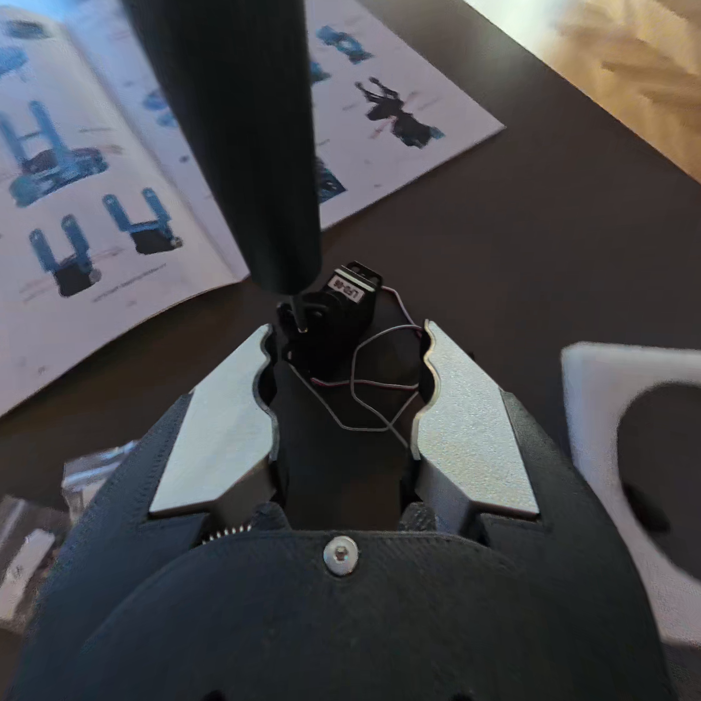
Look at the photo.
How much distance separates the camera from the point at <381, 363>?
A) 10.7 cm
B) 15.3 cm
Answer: B)
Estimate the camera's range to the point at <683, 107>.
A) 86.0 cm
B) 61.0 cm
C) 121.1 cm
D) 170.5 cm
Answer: D)
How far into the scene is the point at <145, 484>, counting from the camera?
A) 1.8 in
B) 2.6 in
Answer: B)
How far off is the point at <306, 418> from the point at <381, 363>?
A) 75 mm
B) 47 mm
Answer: B)
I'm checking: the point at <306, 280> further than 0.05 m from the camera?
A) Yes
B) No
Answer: A)
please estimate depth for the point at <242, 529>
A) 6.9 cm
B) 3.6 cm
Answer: A)
